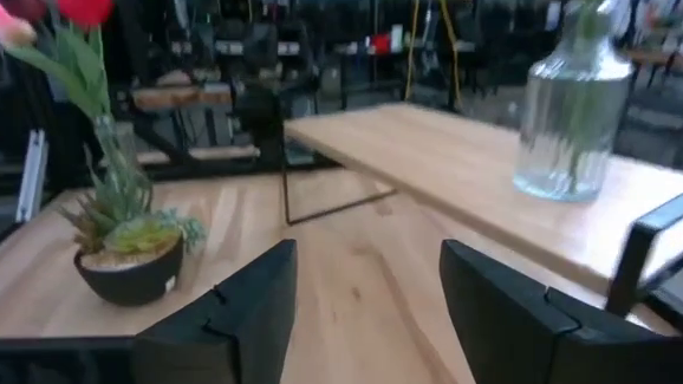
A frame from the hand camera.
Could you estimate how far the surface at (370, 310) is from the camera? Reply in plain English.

The surface at (370, 310) sits 38.2 cm from the camera.

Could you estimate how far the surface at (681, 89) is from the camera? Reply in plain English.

The surface at (681, 89) sits 272.1 cm from the camera.

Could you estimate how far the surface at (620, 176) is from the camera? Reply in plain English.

The surface at (620, 176) sits 30.5 cm from the camera.

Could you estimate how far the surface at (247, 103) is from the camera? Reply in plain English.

The surface at (247, 103) sits 66.6 cm from the camera.

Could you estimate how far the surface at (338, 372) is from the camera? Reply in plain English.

The surface at (338, 372) sits 31.6 cm from the camera.

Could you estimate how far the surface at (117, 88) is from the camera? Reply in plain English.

The surface at (117, 88) sits 162.3 cm from the camera.

